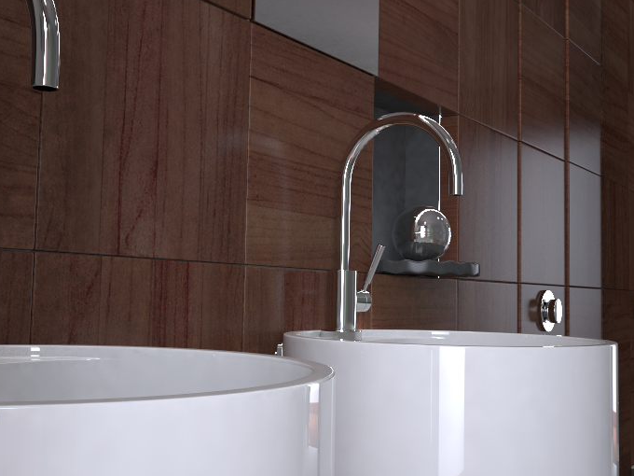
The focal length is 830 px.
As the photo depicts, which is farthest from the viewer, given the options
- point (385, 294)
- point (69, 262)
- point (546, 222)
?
point (546, 222)

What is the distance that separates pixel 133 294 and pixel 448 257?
825 mm

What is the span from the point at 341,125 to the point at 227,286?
355 mm

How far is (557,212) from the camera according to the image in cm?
204

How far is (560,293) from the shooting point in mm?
2053

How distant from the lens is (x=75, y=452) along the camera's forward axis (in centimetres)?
35

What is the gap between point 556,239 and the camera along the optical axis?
80.1 inches

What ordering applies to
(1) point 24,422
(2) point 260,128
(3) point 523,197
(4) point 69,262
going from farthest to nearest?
(3) point 523,197
(2) point 260,128
(4) point 69,262
(1) point 24,422

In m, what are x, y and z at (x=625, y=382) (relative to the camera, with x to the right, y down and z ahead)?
(0.85, 0.40, 2.28)

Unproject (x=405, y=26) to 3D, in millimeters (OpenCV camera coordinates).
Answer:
(153, -366, 1428)

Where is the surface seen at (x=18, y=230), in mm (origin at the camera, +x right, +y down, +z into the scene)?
(-283, -7, 781)

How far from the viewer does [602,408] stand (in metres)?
0.91

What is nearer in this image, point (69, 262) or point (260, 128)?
point (69, 262)

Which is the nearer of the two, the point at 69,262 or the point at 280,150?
the point at 69,262

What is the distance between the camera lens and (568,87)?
2.12 meters

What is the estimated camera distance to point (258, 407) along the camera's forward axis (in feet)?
1.36

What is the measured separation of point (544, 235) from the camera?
1962mm

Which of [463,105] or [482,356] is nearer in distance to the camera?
[482,356]

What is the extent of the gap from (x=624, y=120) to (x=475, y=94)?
86 centimetres

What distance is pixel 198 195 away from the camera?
0.99m

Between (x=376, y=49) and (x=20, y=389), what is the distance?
85 cm

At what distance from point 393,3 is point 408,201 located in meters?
0.41

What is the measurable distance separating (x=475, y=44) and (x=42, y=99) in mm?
1073
